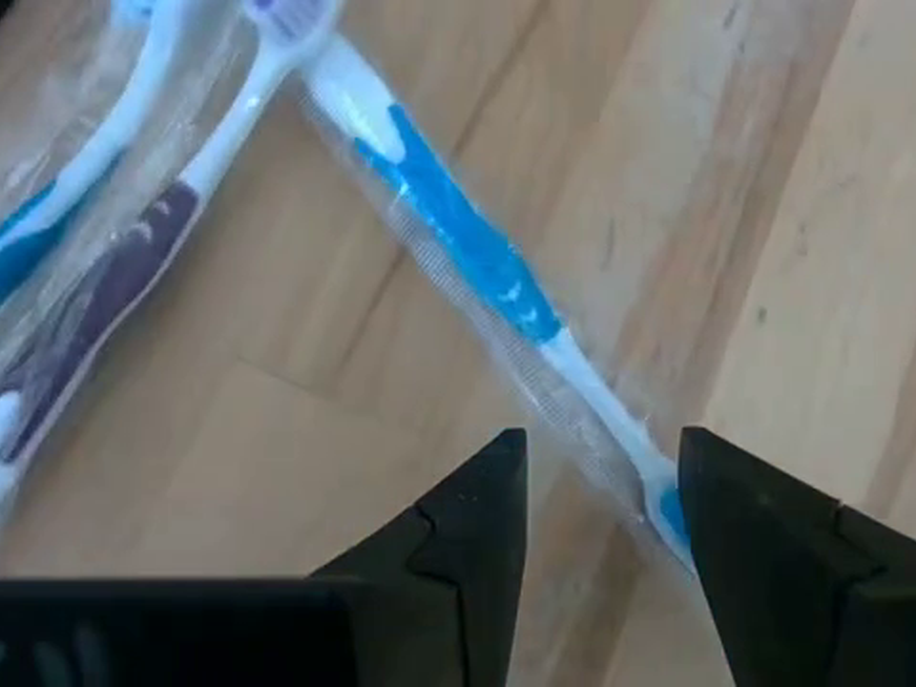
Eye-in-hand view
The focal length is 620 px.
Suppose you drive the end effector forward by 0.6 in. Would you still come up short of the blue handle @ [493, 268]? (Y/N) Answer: Y
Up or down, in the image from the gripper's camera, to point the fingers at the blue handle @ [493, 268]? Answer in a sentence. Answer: To point straight at the blue handle @ [493, 268], the robot's hand shifts in its camera picture up.
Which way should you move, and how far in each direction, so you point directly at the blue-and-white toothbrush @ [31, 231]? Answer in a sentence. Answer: The in-plane displacement between the gripper axis and the blue-and-white toothbrush @ [31, 231] amounts to 4.4 in to the left and 1.4 in up.
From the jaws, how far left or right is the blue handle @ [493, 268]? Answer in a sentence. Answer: The left/right displacement of the blue handle @ [493, 268] relative to the tool tip is 0.8 in to the left.
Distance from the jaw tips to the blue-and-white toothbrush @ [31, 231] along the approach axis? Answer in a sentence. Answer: The approach-axis offset between the TCP and the blue-and-white toothbrush @ [31, 231] is 0.9 in.
